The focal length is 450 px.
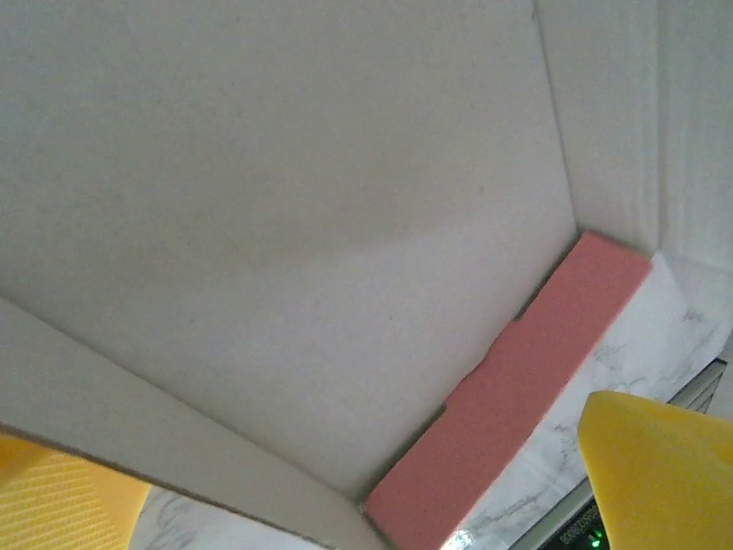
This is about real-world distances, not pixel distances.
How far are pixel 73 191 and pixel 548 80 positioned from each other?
0.120 metres

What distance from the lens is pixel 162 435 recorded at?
0.082 m

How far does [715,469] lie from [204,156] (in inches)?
3.59

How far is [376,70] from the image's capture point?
0.299 feet

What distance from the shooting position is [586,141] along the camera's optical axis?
0.461 feet

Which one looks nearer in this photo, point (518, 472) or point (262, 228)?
point (262, 228)

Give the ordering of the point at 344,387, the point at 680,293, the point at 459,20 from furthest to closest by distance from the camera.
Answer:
the point at 680,293 > the point at 344,387 > the point at 459,20

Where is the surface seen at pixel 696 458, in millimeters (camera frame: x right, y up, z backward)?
(48, -27, -64)

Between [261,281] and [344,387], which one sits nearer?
[261,281]

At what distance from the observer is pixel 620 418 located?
3.14 inches

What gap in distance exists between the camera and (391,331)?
0.409 feet

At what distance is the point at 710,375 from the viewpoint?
0.482 m

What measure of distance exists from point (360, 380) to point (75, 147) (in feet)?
0.285

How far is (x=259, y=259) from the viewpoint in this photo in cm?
9.1

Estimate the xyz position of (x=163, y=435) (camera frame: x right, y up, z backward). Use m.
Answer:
(-0.037, -0.030, -0.082)

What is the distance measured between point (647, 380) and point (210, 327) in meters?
0.335

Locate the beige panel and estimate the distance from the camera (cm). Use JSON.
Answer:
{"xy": [299, 206], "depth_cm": 9.2}

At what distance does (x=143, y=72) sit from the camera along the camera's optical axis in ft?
0.220
